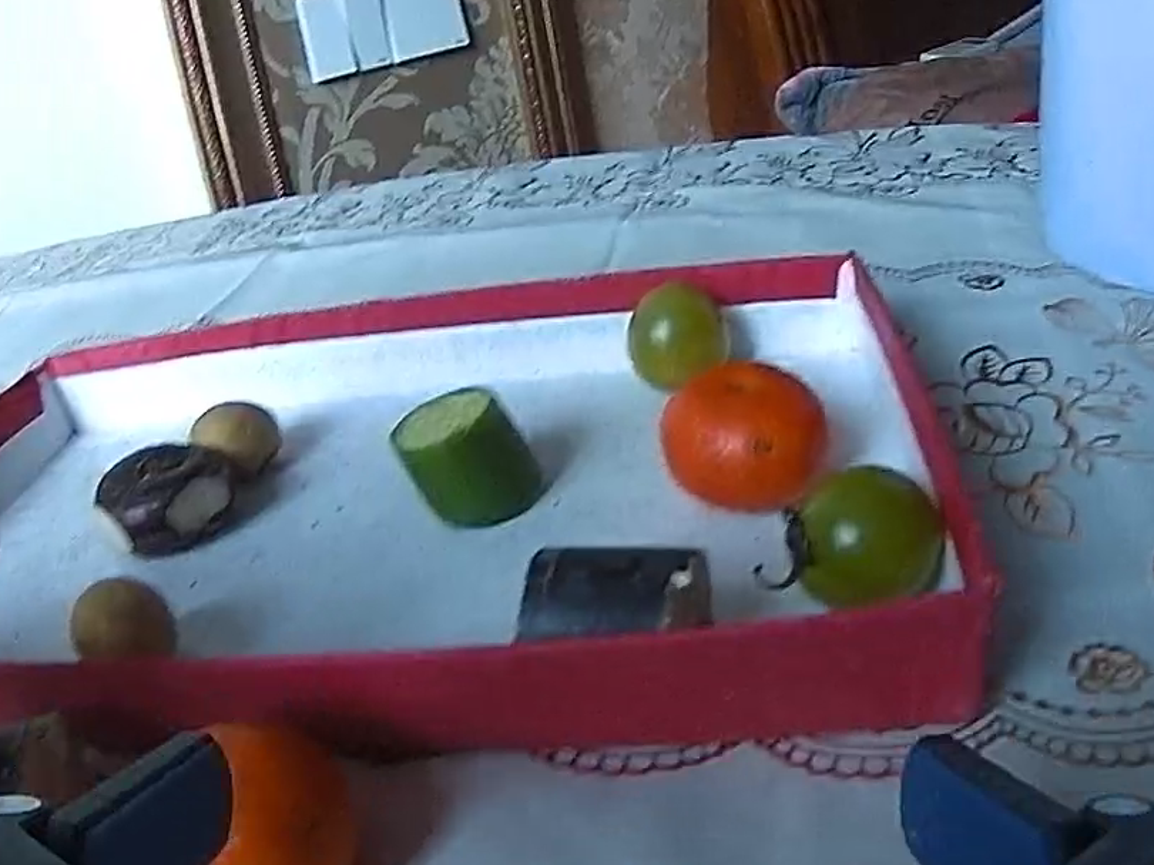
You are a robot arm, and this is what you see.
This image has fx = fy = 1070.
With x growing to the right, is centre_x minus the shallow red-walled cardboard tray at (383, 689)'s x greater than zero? yes
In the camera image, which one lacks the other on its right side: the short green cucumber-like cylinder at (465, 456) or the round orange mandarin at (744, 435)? the round orange mandarin
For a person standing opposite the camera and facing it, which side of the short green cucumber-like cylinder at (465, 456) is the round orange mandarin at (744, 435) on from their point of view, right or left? left
